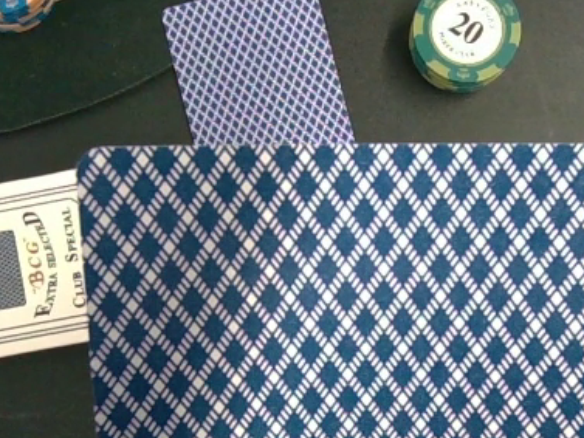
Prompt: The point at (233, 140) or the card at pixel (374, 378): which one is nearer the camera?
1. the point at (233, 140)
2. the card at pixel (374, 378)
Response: 2

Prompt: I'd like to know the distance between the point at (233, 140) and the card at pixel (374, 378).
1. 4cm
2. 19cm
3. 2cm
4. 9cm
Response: 2

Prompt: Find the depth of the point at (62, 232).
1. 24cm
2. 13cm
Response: 1

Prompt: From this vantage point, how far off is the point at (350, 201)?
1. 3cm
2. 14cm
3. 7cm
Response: 3

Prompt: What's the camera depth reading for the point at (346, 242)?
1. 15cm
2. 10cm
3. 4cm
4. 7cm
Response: 4

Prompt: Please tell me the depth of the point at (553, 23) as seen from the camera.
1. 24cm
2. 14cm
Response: 1

